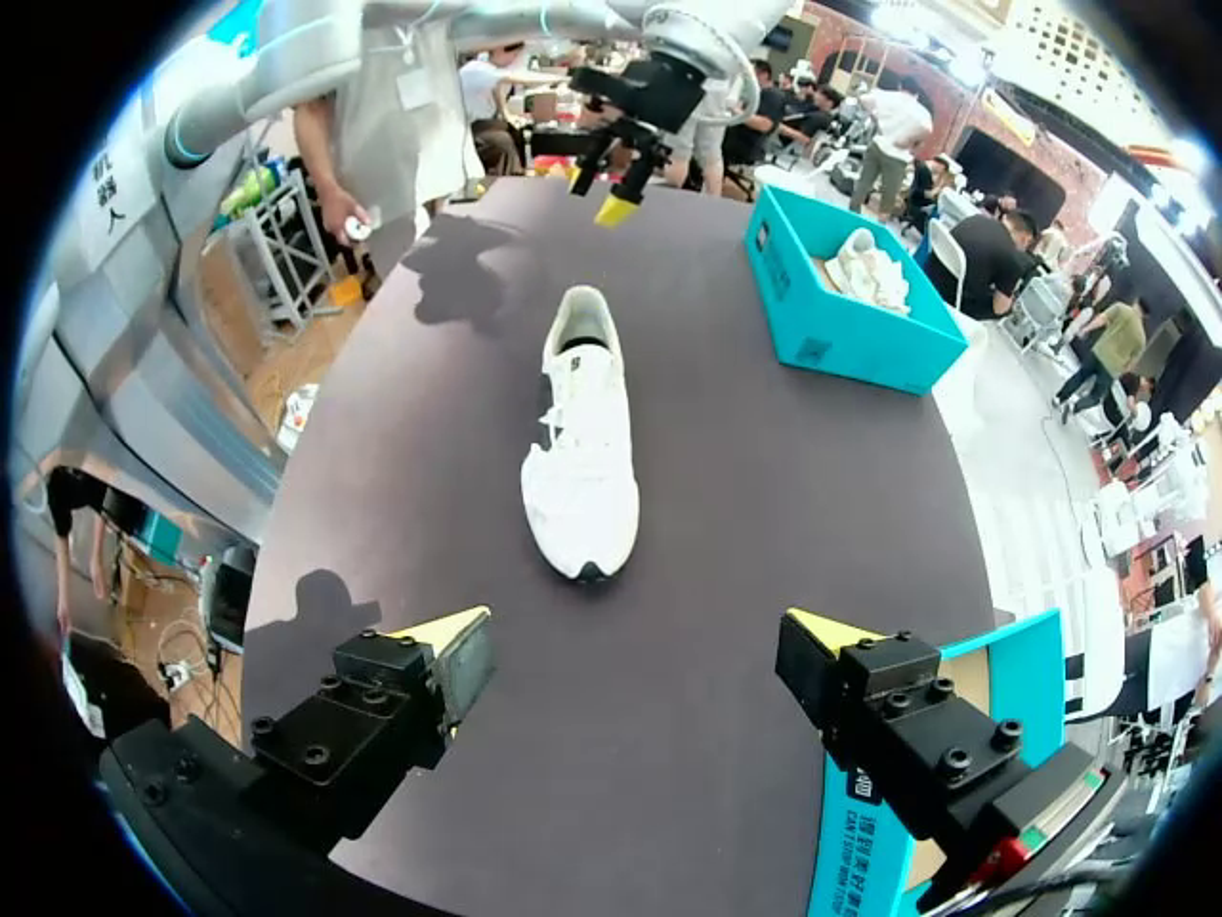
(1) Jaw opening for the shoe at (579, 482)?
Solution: 8.3 centimeters
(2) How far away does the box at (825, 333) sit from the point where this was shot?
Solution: 47.5 centimeters
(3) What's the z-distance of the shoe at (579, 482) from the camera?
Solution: 33.0 centimeters
